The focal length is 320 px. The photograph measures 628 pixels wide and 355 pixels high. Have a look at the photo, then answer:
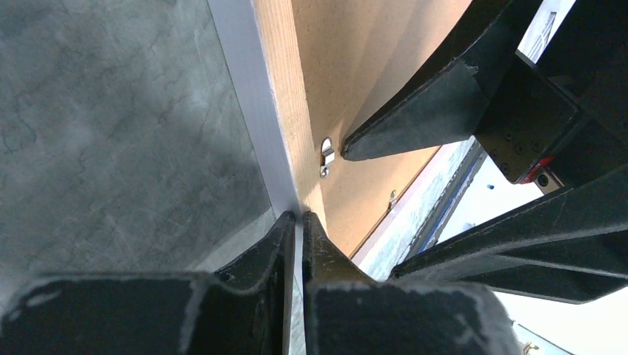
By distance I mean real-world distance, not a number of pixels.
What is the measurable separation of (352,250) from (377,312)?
20.6cm

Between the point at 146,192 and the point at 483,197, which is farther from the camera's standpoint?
the point at 483,197

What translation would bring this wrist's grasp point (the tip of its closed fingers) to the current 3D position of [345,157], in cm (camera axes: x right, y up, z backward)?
(2.3, 2.9, -1.8)

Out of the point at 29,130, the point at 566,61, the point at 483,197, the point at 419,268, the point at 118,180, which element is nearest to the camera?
the point at 29,130

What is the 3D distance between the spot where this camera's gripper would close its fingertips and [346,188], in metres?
0.05

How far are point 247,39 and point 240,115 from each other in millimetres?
33

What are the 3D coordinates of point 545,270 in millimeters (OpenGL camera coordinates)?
(94, -37, -128)

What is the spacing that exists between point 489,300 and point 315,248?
0.07 metres

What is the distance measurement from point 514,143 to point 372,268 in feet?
0.67

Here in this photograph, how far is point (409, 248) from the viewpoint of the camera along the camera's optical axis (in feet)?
1.36

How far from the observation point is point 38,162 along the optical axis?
0.08m

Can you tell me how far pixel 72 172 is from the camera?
8.5cm

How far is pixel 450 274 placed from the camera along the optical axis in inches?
4.79

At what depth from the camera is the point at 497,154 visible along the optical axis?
168 mm

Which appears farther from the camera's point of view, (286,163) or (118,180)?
(286,163)

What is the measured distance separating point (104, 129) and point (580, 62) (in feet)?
0.58

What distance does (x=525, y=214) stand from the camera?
101mm

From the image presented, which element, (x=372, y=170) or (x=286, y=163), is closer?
(x=286, y=163)

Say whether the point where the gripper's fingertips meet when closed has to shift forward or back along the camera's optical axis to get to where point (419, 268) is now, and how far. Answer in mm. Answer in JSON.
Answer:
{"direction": "back", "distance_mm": 34}

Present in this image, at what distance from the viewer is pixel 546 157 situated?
0.14 meters

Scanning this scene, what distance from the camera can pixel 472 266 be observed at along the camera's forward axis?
4.69 inches

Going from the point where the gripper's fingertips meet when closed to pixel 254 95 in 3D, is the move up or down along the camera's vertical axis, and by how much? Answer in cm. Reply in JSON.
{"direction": "up", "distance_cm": 4.6}

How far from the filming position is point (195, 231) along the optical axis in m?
0.12

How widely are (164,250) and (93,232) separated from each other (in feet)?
0.09

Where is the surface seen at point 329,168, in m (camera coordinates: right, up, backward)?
(0.008, 0.006, -0.168)

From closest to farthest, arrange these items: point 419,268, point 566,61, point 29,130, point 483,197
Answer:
point 29,130 < point 419,268 < point 566,61 < point 483,197

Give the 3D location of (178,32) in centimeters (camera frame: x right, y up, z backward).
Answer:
(-3.9, 4.3, -9.3)
